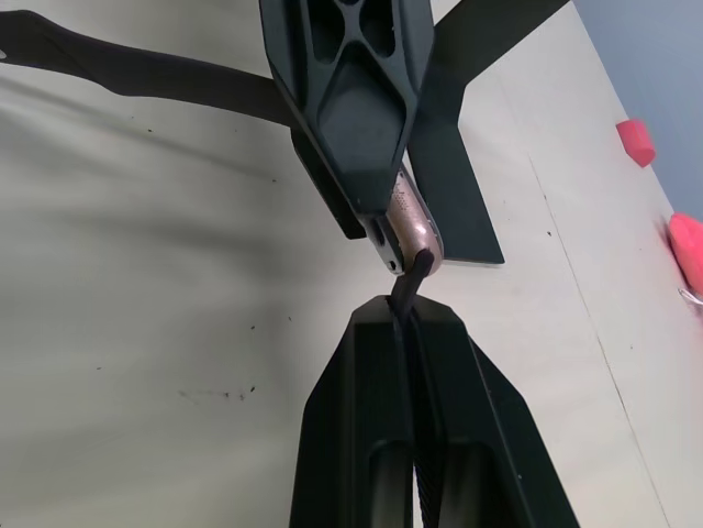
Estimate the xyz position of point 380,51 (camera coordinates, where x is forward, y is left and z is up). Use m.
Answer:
(0.072, -0.005, 0.036)

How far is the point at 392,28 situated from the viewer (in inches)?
2.84

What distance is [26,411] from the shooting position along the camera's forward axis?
9.2cm

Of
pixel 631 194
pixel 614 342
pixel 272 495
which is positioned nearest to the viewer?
pixel 272 495

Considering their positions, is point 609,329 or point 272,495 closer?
point 272,495

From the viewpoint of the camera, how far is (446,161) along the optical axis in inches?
9.69

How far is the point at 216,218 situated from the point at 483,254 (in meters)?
0.147

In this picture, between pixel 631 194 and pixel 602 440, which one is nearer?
pixel 602 440

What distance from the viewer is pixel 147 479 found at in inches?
3.97

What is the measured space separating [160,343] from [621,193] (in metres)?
0.489

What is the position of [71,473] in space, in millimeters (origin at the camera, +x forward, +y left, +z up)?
(93, 61, -45)

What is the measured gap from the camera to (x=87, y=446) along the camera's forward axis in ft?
0.315

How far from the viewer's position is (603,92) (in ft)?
1.957

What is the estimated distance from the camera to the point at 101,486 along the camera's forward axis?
95 mm

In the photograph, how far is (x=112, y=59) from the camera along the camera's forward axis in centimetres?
8.4

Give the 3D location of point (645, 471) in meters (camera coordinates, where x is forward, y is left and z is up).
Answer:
(0.255, -0.175, -0.123)

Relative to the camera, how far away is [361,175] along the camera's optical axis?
0.072 metres

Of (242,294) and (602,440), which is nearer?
(242,294)

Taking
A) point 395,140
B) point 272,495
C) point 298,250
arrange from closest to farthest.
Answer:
point 395,140, point 272,495, point 298,250

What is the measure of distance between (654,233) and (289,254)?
1.582 ft

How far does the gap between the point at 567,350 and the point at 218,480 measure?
21.6cm

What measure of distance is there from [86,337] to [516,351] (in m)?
0.191
